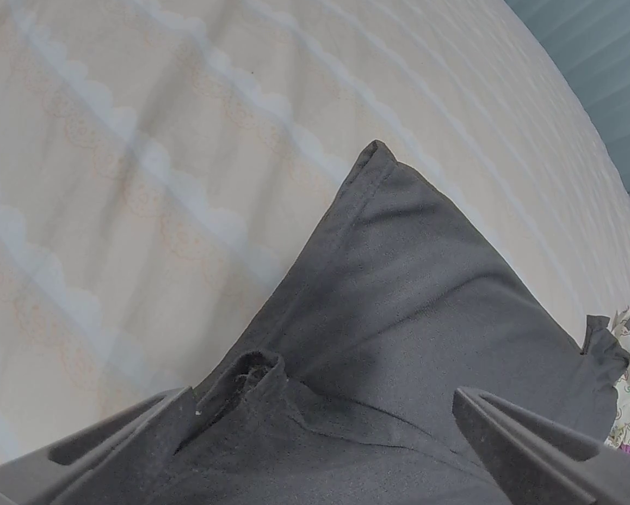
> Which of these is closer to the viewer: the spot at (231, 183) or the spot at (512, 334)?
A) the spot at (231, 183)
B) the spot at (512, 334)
A) the spot at (231, 183)
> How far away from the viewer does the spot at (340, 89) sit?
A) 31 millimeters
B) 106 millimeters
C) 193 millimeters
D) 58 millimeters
C) 193 millimeters
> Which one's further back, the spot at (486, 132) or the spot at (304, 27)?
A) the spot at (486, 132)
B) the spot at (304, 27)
A) the spot at (486, 132)
